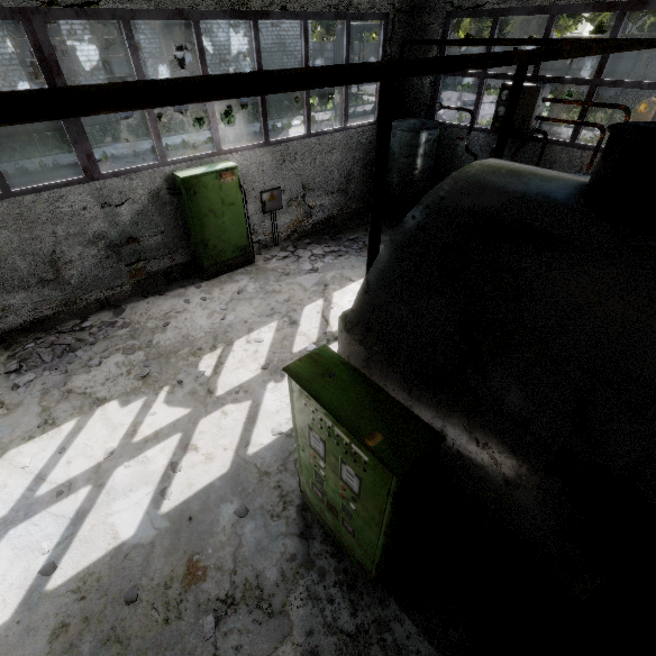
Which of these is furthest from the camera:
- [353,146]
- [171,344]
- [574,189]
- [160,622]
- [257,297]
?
[353,146]

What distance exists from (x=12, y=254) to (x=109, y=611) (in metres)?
6.29

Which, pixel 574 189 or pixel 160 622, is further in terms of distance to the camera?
pixel 160 622

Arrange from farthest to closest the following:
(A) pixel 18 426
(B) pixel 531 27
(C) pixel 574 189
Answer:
(B) pixel 531 27
(A) pixel 18 426
(C) pixel 574 189

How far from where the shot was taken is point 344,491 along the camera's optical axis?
3.35 metres

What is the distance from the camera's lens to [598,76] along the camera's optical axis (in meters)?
7.72

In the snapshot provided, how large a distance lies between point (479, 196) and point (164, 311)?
6984 mm

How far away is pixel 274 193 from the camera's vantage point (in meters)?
9.59

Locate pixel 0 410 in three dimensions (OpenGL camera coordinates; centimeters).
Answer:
(-546, -138, -584)

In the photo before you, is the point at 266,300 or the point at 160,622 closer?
the point at 160,622

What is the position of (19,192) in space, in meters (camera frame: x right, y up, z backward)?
(-5.45, 2.38, -6.26)

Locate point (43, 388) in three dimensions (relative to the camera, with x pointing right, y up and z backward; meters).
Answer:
(-5.05, -1.07, -6.22)

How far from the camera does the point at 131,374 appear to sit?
6477 mm

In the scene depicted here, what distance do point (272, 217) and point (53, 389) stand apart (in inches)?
256

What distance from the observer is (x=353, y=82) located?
8.71ft

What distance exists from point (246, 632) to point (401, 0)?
522 inches

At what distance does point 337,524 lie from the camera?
12.9 ft

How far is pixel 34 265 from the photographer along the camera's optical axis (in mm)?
6860

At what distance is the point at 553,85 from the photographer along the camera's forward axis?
114 feet

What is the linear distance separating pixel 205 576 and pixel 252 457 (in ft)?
5.02

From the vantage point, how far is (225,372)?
21.4ft

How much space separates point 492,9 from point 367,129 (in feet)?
12.4

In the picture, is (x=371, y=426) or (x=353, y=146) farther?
(x=353, y=146)
